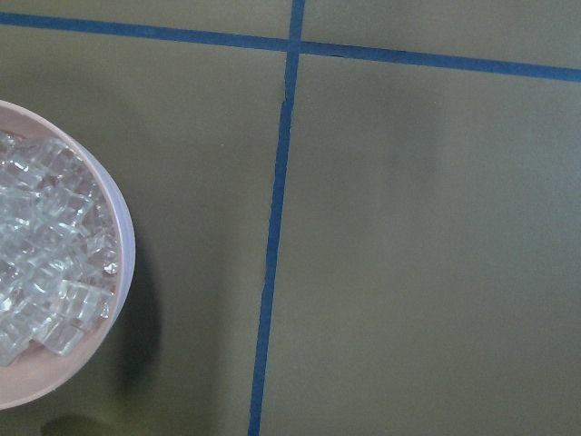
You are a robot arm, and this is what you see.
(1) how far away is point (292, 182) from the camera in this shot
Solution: 35.4 cm
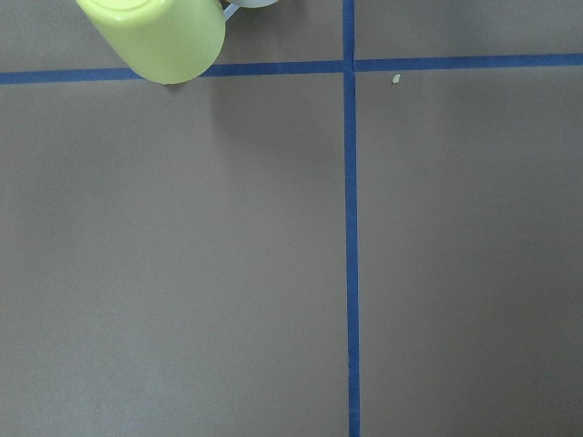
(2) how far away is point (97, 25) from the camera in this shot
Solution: 21.5 cm
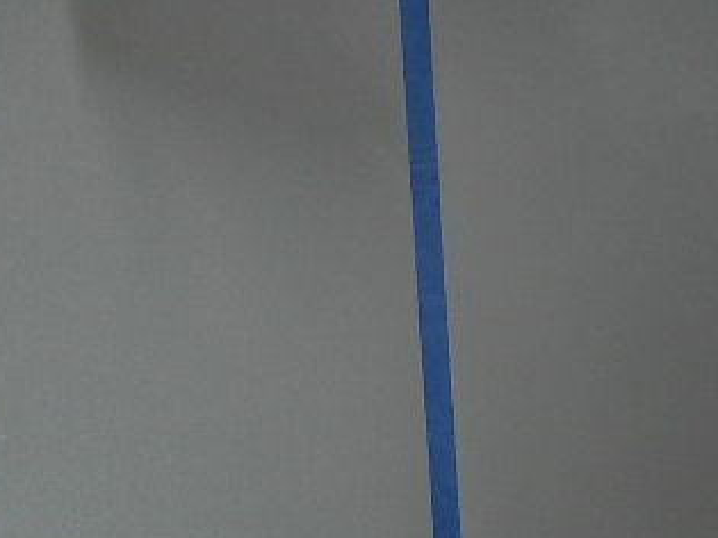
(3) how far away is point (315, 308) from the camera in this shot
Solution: 37.1 cm
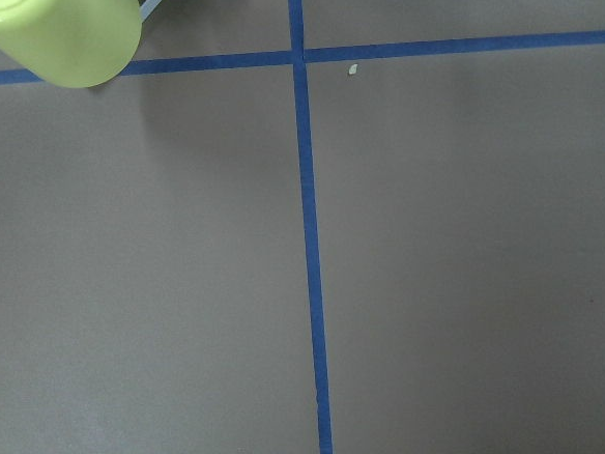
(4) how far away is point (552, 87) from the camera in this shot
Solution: 35.7 cm
